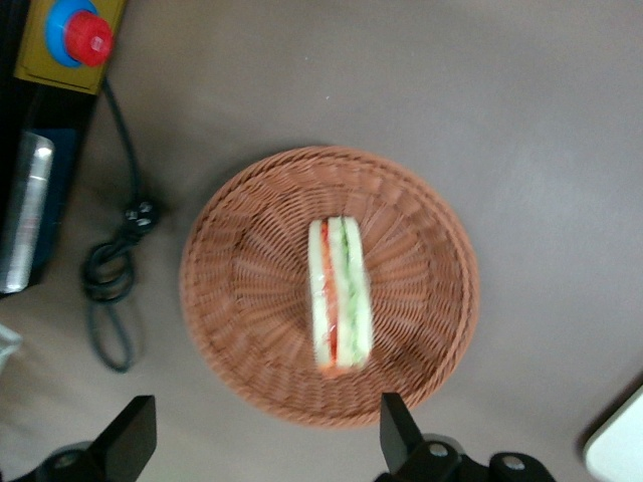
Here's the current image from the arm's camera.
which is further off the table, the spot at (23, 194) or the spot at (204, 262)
the spot at (23, 194)
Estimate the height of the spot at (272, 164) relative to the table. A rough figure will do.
5 centimeters
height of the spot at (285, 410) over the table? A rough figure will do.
5 centimeters
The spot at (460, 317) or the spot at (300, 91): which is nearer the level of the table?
the spot at (300, 91)
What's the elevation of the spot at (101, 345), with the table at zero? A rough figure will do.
0 centimeters
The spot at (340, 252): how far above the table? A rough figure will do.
6 centimeters
